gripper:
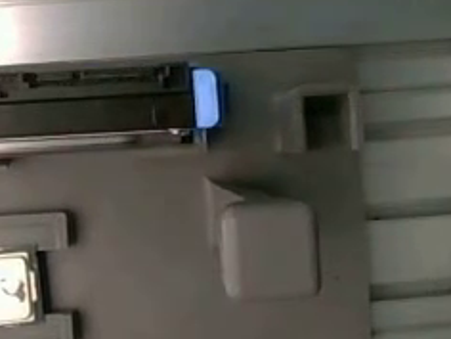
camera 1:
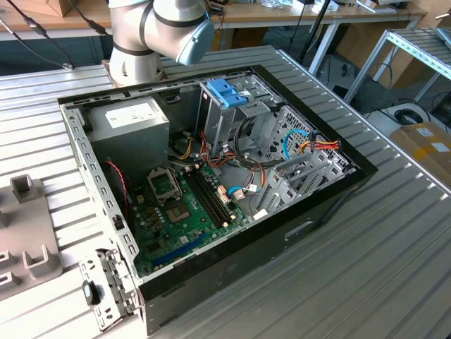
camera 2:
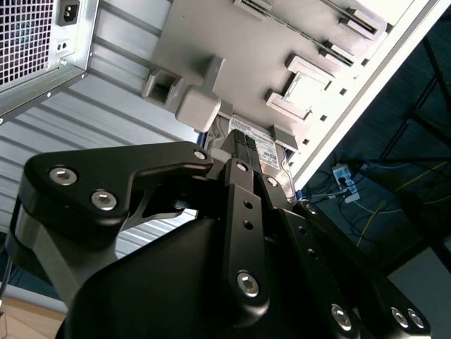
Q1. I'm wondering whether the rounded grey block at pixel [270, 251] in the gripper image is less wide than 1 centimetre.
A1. No

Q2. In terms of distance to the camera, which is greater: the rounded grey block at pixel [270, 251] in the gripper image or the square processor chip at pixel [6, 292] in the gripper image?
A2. That would be the square processor chip.

